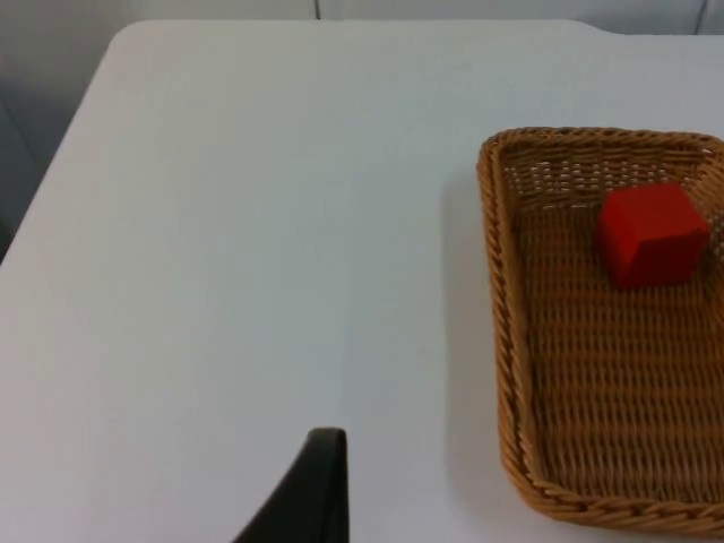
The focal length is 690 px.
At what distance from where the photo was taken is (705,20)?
729 mm

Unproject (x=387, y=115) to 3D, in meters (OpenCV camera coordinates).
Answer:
(0.019, -0.153, 0.632)

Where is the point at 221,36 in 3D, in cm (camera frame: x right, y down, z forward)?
(-14.9, -25.5, 72.0)

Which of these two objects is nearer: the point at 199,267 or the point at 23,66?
the point at 199,267

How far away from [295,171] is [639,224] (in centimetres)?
27.8

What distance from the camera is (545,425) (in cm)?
42.3

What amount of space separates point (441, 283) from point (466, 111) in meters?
0.208

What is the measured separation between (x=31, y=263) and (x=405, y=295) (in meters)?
0.281

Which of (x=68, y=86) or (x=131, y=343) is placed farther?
(x=68, y=86)

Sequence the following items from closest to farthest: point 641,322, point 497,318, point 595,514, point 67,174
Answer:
point 595,514
point 497,318
point 641,322
point 67,174

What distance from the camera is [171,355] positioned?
468mm

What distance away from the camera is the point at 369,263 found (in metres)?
0.519

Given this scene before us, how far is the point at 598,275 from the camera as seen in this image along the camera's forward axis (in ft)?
1.618

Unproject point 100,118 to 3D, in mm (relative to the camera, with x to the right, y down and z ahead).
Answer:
(-242, -151, 635)

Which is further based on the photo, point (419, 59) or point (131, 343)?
point (419, 59)

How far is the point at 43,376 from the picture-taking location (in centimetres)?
45.9

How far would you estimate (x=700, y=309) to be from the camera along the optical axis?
0.477m

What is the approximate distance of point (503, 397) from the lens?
0.379 metres

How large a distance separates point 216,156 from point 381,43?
226 millimetres

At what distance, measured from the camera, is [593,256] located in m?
0.505

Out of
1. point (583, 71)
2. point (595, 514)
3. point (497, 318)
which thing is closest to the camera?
point (595, 514)

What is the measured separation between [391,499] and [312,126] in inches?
13.84

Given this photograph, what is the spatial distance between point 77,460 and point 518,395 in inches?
10.40
